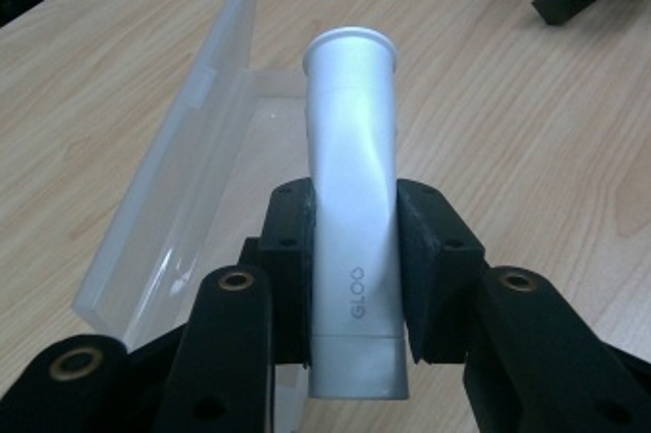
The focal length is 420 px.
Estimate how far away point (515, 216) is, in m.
0.197
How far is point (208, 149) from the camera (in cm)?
22.5
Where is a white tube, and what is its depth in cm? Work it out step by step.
Location: (353, 191)
Opposite edges: (352, 27), (359, 397)
Size in the image = sqrt((359 - 352)**2 + (397 - 27)**2) = 370 px
Actual size ~ 9.2 cm
Depth = focal length * actual size / size in the image = 420 * 9.2 / 370 = 10.4 cm
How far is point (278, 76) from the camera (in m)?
0.256
